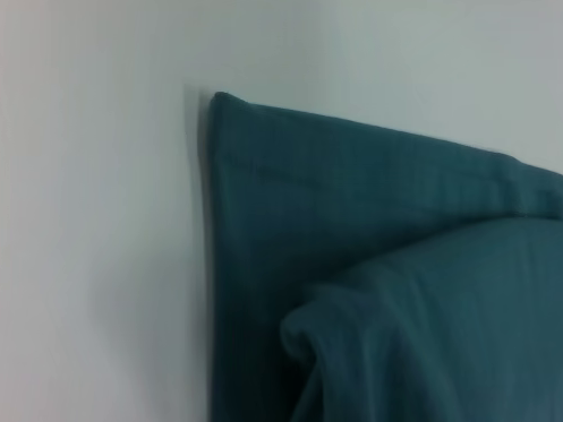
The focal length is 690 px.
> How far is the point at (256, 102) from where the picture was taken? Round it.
That's 0.25 metres.
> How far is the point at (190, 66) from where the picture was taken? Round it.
That's 0.23 metres.
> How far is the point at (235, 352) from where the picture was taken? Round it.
That's 0.22 metres.
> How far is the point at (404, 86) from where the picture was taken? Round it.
That's 0.31 metres.
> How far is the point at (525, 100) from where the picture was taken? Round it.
That's 0.37 metres.
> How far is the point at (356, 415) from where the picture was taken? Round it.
That's 0.21 metres.
